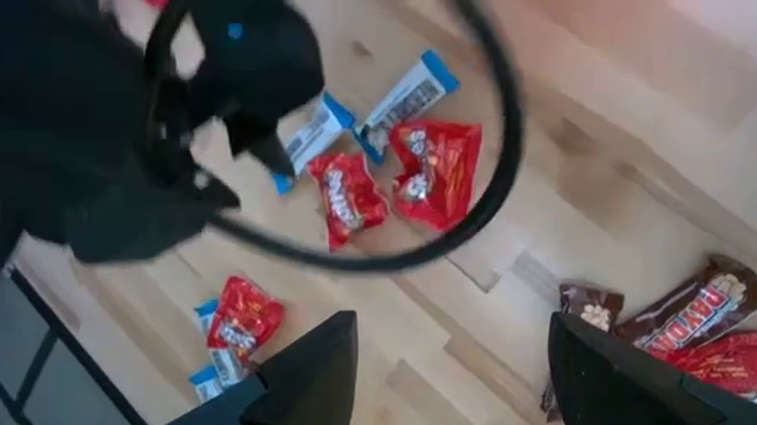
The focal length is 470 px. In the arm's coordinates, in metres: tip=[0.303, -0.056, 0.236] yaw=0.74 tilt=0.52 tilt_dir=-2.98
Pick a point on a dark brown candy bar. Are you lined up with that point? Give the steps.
Dark brown candy bar: pixel (722, 295)
Going straight down, the gripper lands at: (586, 261)
Offset right in the image ≈ 0.079 m
Offset up in the image ≈ -0.016 m
Image right, in the arm's axes = (cos(yaw), sin(yaw)) = (cos(0.74), sin(0.74)) = (0.738, 0.674)
Image up, in the arm's axes = (-sin(yaw), cos(yaw)) = (-0.674, 0.738)
Move = offset right · image right + offset up · image up = 0.079 · (0.738, 0.674) + (-0.016) · (-0.674, 0.738) = (0.069, 0.041) m
Goal = tip + move = (0.303, -0.056) + (0.069, 0.041) = (0.372, -0.015) m
Distance to move = √(0.069² + 0.041²) = 0.080 m
Lined up (within 0.02 m)? 0.080 ≥ 0.02, so no
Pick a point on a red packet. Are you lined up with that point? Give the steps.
Red packet: pixel (437, 145)
Going straight down, the gripper lands at: (586, 261)
Offset right in the image ≈ -0.100 m
Offset up in the image ≈ 0.080 m
Image right, in the arm's axes = (cos(yaw), sin(yaw)) = (cos(0.74), sin(0.74)) = (0.738, 0.674)
Image up, in the arm's axes = (-sin(yaw), cos(yaw)) = (-0.674, 0.738)
Move = offset right · image right + offset up · image up = -0.100 · (0.738, 0.674) + 0.080 · (-0.674, 0.738) = (-0.128, -0.008) m
Goal = tip + move = (0.303, -0.056) + (-0.128, -0.008) = (0.175, -0.064) m
Distance to move = √((-0.128)² + (-0.008)²) = 0.128 m
Lined up (within 0.02 m)? 0.128 ≥ 0.02, so no
